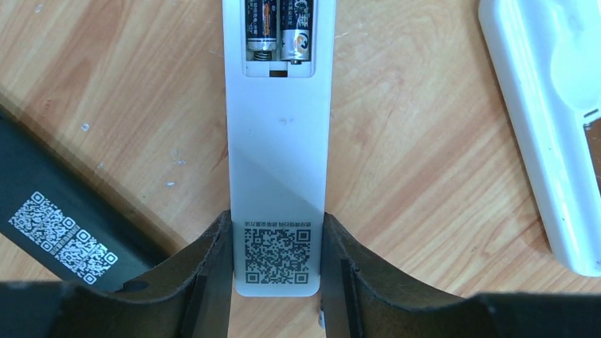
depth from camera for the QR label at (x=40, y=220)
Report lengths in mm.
About 133 mm.
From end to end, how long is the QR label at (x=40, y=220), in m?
I'd guess 0.040 m.
